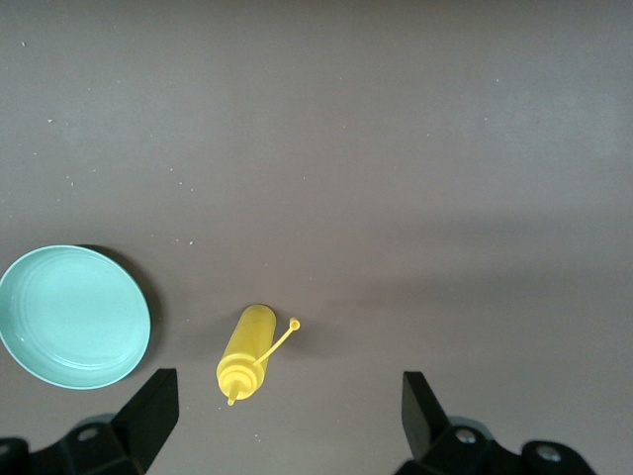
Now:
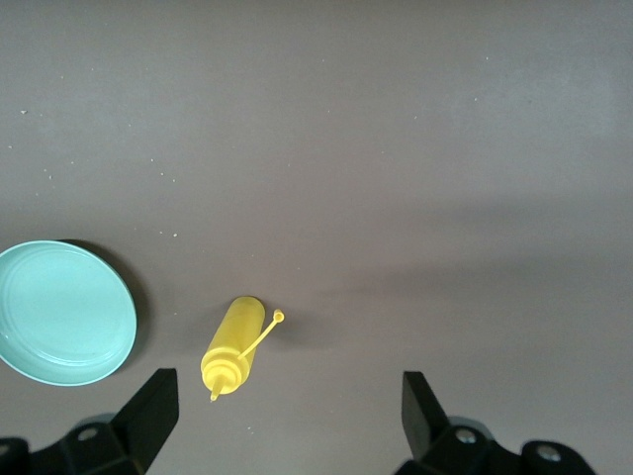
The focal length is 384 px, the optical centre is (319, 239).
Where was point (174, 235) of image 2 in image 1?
[190, 242]
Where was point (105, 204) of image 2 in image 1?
[124, 211]
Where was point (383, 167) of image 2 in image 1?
[395, 182]
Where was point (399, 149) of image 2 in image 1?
[411, 165]
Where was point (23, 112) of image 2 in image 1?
[49, 121]
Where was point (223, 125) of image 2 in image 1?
[242, 137]
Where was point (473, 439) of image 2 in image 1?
on the gripper
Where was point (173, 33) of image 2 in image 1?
[197, 49]
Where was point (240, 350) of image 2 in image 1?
[256, 357]
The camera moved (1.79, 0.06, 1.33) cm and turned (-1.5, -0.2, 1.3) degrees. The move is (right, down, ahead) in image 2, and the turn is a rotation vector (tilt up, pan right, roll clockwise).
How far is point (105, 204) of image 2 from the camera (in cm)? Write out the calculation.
Same point in image 1: (124, 211)
Lens distortion: small
With the camera's turn undone = (124, 211) rotated by (1.5, 0.2, -1.3) degrees = (125, 205)
Shift in x = 125 - 105 = 20 px
Pixels from centre = 125 - 319 = -194 px
Depth = (focal length * move right - pixels from centre * move ahead) / shift = (384 * 1.79 - (-194) * 1.33) / 20 = (687.36 - (-258.02)) / 20 = 945.38 / 20 = 47.3 cm
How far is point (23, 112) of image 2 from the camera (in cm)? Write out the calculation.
Same point in image 1: (49, 121)
Lens distortion: small
With the camera's turn undone = (49, 121) rotated by (1.5, 0.2, -1.3) degrees = (46, 116)
Shift in x = 46 - 23 = 23 px
Pixels from centre = 46 - 319 = -273 px
Depth = (focal length * move right - pixels from centre * move ahead) / shift = (384 * 1.79 - (-273) * 1.33) / 23 = (687.36 - (-363.09)) / 23 = 1050.45 / 23 = 45.7 cm
